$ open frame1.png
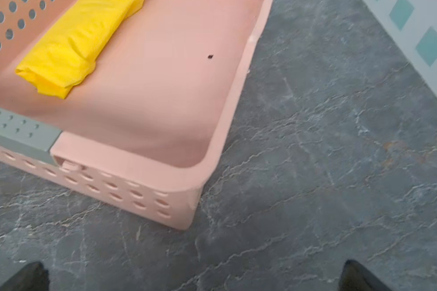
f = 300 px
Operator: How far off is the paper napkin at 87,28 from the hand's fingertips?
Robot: 8.5 inches
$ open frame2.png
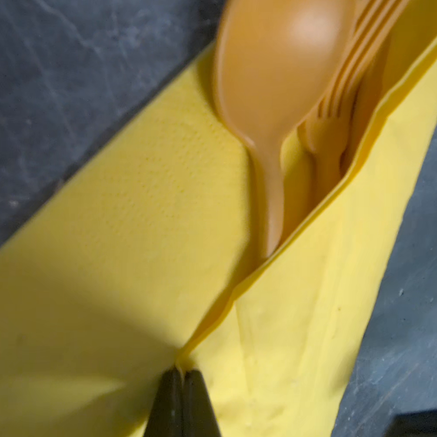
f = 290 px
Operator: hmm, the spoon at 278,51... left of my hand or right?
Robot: Right
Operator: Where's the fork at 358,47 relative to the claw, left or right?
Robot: Right
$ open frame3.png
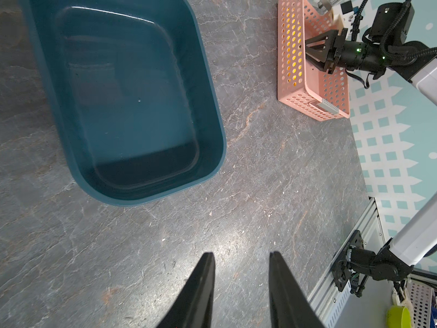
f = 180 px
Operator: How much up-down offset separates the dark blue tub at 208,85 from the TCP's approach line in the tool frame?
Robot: Up by 2.3 inches
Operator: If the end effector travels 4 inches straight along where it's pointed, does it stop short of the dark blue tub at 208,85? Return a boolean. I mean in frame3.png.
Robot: True
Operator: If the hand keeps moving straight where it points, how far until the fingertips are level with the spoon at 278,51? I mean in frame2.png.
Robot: 0.7 inches
